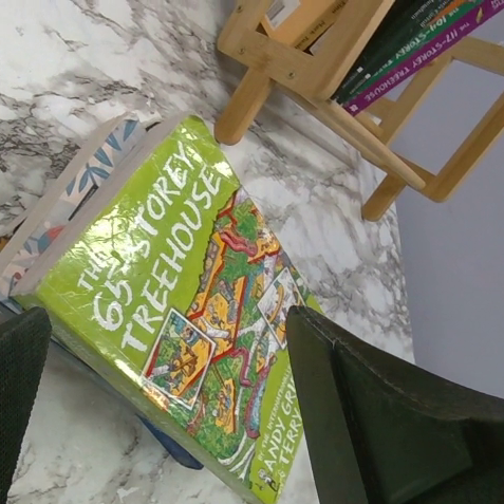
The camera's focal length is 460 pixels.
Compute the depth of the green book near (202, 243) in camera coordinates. 249 millimeters
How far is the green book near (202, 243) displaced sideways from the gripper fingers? 15 millimeters right
